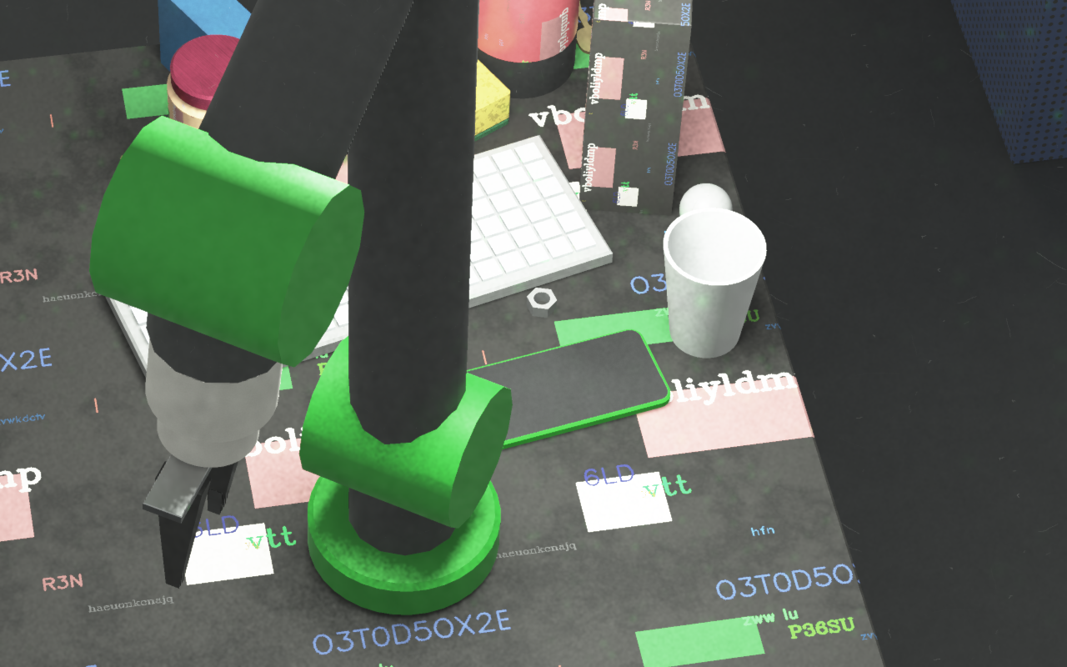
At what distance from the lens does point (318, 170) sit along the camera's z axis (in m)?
1.957

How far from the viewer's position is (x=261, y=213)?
1.909 meters

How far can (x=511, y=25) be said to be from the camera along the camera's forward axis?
2810 mm

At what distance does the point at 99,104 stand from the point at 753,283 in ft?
1.784

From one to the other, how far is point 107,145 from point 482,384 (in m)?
0.488

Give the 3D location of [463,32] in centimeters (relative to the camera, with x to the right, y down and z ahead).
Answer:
(-4.1, -17.5, 216.4)

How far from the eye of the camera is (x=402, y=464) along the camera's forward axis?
2.448 m

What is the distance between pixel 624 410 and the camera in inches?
104.93

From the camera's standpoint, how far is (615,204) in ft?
9.160

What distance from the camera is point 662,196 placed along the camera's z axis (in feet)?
9.128

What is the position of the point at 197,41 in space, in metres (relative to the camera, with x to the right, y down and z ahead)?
(-0.244, -0.212, 2.703)

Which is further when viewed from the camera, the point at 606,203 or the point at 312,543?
the point at 606,203

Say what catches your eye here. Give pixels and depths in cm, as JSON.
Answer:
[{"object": "nut", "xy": [543, 297], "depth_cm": 273.5}, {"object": "phone", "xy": [578, 385], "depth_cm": 267.8}]

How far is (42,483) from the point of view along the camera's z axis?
2610mm

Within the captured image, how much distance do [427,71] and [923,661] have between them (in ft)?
5.357

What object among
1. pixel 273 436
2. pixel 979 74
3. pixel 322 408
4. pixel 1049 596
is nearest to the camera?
pixel 322 408

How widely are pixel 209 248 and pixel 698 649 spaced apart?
738 mm

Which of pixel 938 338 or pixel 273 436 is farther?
pixel 938 338
